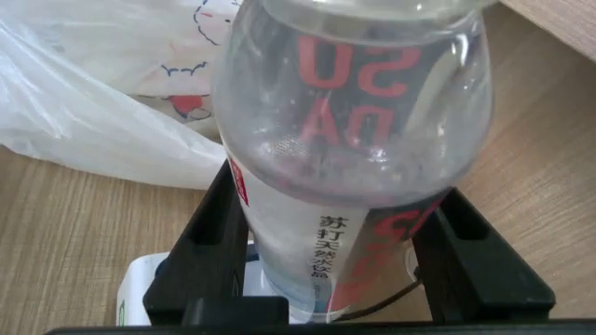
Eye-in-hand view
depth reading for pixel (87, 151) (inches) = 9
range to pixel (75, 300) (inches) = 6
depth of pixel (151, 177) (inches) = 9
